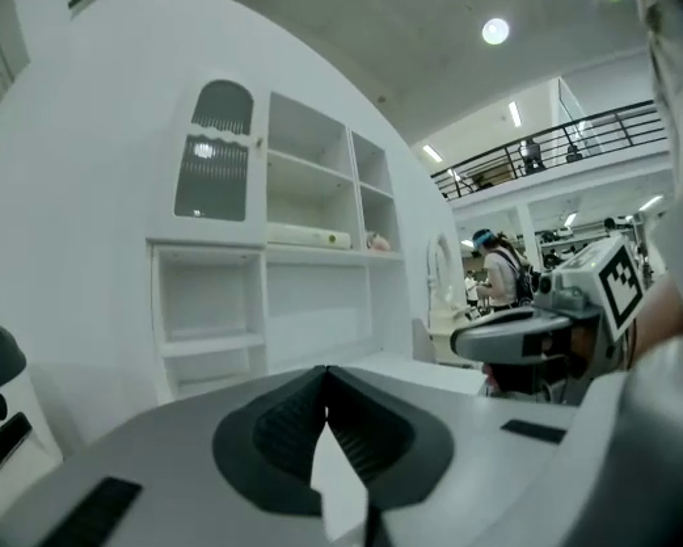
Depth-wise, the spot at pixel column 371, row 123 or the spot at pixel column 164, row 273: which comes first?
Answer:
The spot at pixel column 164, row 273.
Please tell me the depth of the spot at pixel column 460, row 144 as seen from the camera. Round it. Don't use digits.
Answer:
Four hundred nineteen centimetres.
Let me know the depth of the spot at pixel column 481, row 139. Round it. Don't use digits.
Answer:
Three hundred seventy-eight centimetres.
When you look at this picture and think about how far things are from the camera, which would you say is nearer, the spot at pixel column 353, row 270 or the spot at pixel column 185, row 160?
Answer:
The spot at pixel column 185, row 160.
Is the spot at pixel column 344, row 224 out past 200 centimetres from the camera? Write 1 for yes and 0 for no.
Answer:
0
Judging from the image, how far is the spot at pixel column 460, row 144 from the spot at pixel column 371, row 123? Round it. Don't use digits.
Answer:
Four hundred fifty centimetres.
